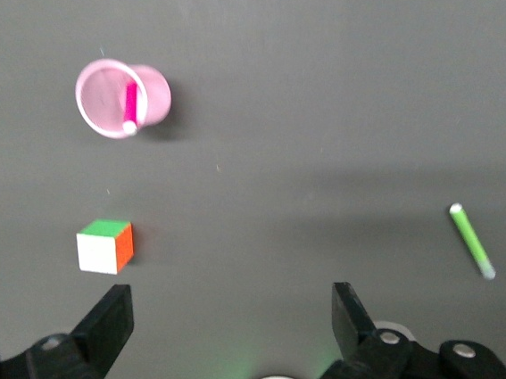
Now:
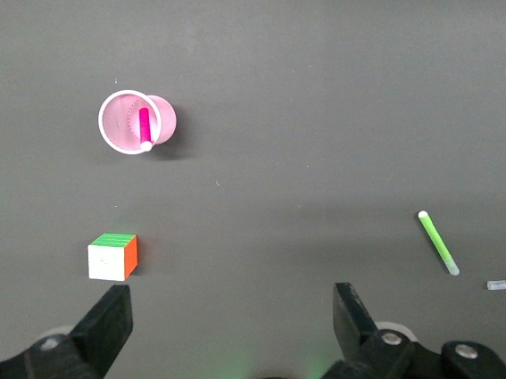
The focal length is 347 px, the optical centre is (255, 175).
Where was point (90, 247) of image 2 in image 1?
[79, 236]
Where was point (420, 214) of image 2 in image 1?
[453, 208]
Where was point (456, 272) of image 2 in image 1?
[491, 275]
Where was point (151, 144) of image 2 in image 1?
[135, 125]
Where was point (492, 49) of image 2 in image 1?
out of view
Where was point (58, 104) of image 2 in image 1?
[40, 77]
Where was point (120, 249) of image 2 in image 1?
[111, 239]
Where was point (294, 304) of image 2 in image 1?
[302, 302]
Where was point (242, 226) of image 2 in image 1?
[246, 216]
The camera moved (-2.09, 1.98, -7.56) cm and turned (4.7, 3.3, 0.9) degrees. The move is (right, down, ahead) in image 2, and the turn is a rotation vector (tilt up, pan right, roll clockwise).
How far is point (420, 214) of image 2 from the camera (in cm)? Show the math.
In image 1: (453, 208)
Lens distortion: small
Corrected for the turn = (453, 208) rotated by (-4.7, -3.3, -0.9) degrees = (430, 233)
Shift in y = 233 - 214 = 19 px
Pixels from centre = 233 - 175 = 58 px
Depth = (focal length * move down - pixels from centre * move ahead) / shift = (347 * 1.98 - 58 * (-7.56)) / 19 = (687.06 - (-438.48)) / 19 = 1125.54 / 19 = 59.2 cm
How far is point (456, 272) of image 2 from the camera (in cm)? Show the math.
In image 1: (491, 275)
Lens distortion: small
Corrected for the turn = (491, 275) rotated by (-4.7, -3.3, -0.9) degrees = (470, 299)
Shift in y = 299 - 272 = 27 px
Pixels from centre = 299 - 175 = 124 px
Depth = (focal length * move down - pixels from centre * move ahead) / shift = (347 * 1.98 - 124 * (-7.56)) / 27 = (687.06 - (-937.44)) / 27 = 1624.5 / 27 = 60.2 cm
